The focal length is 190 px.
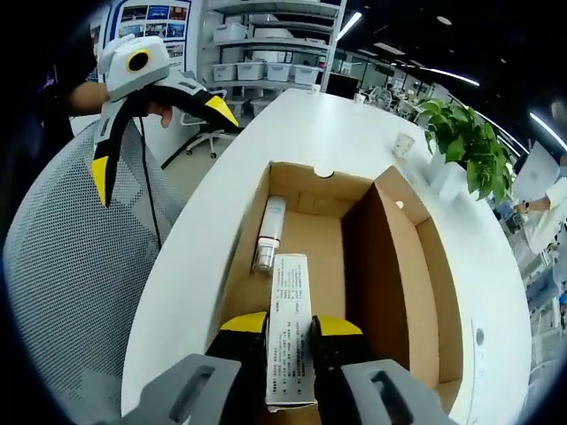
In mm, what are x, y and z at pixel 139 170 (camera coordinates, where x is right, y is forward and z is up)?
(-228, 201, 86)

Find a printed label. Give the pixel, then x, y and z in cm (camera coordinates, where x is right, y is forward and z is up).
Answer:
[288, 305], at (-0.3, 11.5, -5.0)

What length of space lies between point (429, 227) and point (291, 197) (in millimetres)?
260

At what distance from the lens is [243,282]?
0.624 feet

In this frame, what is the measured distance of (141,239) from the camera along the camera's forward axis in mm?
217

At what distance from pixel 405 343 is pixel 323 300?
0.120 metres

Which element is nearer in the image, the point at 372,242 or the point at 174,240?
the point at 372,242

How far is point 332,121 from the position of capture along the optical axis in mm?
671

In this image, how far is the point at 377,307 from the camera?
0.172 m

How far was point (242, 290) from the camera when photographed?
0.190m

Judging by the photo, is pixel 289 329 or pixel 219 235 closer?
pixel 289 329

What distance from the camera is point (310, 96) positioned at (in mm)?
1016

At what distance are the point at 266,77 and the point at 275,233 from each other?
7.972 ft

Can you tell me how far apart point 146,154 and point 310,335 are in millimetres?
313

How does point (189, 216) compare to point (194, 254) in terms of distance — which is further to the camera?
point (189, 216)

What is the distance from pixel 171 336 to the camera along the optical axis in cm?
16.0

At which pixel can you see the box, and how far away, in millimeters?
(306, 239), 276 millimeters

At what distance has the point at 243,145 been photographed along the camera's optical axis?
1.433 feet

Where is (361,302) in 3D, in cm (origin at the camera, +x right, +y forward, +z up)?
(8.4, 20.6, -9.1)
